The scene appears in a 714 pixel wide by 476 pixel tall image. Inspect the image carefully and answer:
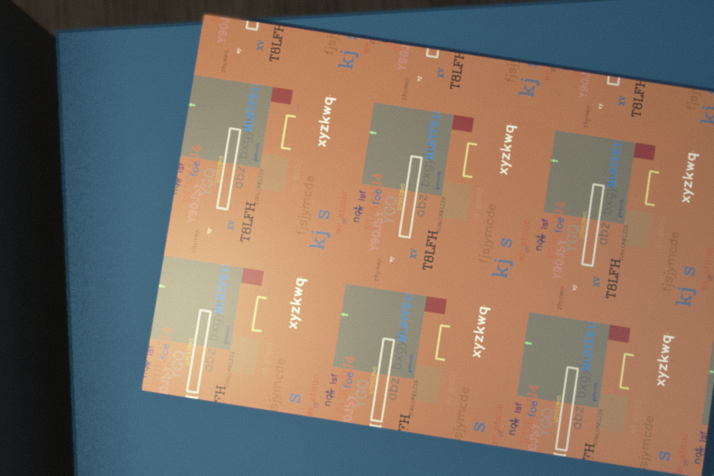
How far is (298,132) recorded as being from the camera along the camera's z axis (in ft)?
1.252

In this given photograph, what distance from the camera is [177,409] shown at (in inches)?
15.28

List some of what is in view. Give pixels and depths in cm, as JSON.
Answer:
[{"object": "book", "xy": [442, 247], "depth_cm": 37.9}]

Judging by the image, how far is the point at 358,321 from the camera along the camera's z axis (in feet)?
1.239

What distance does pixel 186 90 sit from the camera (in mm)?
396

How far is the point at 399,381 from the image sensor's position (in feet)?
1.234

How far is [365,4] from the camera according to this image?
1149 millimetres

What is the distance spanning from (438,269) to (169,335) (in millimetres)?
107

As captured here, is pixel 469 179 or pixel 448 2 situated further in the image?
pixel 448 2

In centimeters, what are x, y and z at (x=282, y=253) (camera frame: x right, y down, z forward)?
(-2.9, 0.6, 37.9)

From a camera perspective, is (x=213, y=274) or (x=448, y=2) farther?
(x=448, y=2)

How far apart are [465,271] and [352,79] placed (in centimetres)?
8.7

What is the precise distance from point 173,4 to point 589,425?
2.958 ft

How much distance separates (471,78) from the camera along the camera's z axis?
383mm

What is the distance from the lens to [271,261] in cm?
37.9

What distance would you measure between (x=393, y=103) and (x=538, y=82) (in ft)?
0.189

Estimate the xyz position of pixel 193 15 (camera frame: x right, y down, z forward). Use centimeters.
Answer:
(-19.3, -26.3, 114.8)
